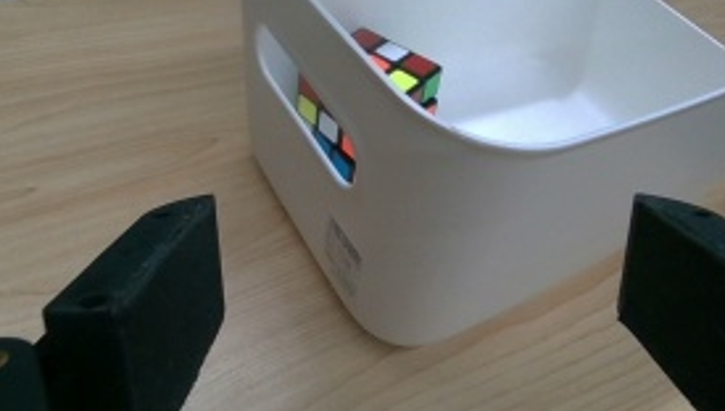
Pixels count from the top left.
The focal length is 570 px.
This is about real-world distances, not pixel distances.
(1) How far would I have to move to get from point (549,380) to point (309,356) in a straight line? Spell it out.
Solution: Twelve centimetres.
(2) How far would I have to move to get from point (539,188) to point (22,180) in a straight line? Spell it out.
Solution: Twenty-seven centimetres.
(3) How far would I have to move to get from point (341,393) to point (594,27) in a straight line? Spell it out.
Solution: Thirty centimetres.
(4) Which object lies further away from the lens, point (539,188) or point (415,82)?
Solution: Point (415,82).
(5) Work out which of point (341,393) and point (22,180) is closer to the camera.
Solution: Point (341,393).
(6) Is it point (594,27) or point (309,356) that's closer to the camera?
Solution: Point (309,356).
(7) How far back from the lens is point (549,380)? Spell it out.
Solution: Twenty-eight centimetres.
